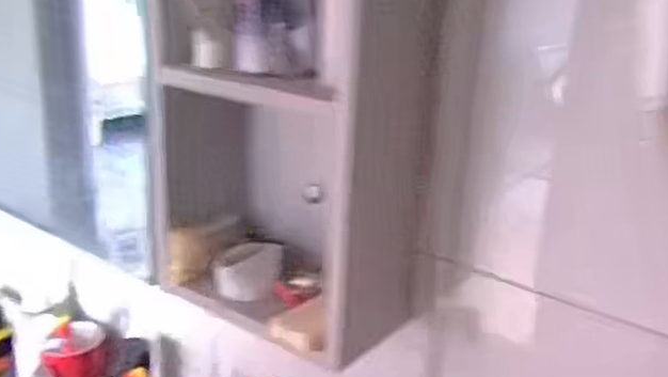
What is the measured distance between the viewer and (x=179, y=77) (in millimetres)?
673

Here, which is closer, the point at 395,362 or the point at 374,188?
the point at 374,188

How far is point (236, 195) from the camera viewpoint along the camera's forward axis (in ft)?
2.522

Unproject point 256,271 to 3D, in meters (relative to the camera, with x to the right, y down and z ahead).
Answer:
(-0.074, 0.080, 0.718)

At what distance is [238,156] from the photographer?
2.496ft

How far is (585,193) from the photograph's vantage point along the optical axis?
0.605 meters

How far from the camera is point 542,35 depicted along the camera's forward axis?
1.958 feet

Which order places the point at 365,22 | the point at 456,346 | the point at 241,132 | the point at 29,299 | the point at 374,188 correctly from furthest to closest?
the point at 29,299
the point at 241,132
the point at 456,346
the point at 374,188
the point at 365,22

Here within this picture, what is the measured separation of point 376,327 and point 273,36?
0.871 feet

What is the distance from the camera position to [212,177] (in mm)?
747

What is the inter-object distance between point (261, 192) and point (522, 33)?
312 millimetres

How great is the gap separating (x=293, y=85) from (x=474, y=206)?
0.629 feet

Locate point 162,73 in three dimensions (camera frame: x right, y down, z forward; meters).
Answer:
(-0.154, -0.104, 0.671)

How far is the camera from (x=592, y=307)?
2.006 feet

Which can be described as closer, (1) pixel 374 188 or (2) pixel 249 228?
(1) pixel 374 188

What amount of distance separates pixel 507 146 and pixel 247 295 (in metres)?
0.279

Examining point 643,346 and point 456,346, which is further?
point 456,346

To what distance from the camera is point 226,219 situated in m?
0.764

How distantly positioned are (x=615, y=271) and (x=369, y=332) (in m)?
0.210

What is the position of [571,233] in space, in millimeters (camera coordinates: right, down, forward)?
(200, 38, 616)

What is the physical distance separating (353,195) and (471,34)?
0.571 ft

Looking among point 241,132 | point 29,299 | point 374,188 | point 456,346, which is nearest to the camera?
point 374,188

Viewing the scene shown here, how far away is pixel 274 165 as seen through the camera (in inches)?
28.83
